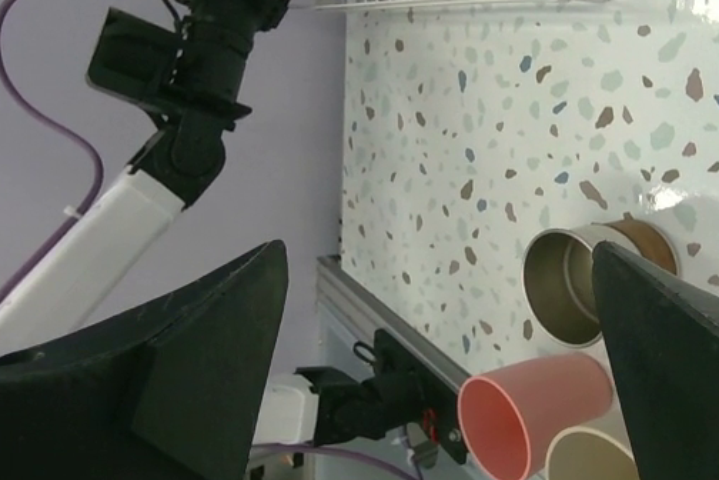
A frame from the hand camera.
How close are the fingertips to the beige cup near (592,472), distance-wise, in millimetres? about 255 millimetres
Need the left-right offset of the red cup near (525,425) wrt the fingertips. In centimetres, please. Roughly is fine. right: 6 centimetres
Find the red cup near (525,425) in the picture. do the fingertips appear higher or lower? higher
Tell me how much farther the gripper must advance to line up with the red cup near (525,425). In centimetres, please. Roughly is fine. about 4 centimetres
